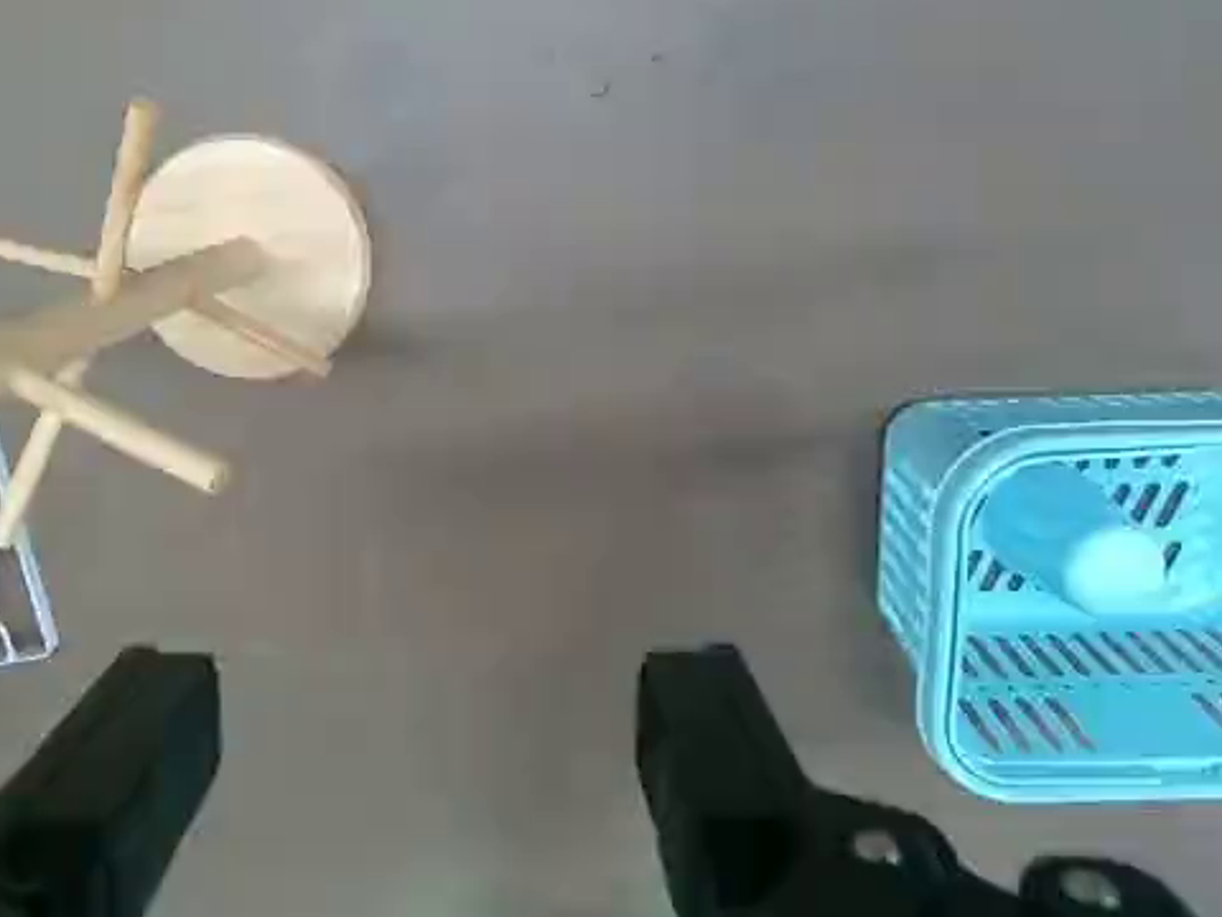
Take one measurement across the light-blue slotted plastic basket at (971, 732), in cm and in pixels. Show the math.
Real size: about 23.2 cm
Edge pixels: (1090, 396), (1090, 803)
Size in the image = 803 - 396 = 407 px
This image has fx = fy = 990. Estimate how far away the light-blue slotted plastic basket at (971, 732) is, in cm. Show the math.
Depth = focal length * real size / size in the image = 990 * 23.2 / 407 = 56.4 cm
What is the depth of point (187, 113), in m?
0.590
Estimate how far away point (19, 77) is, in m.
0.588
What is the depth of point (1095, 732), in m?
0.539
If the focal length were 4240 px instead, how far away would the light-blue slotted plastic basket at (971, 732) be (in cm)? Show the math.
Depth = focal length * real size / size in the image = 4240 * 23.2 / 407 = 241.7 cm
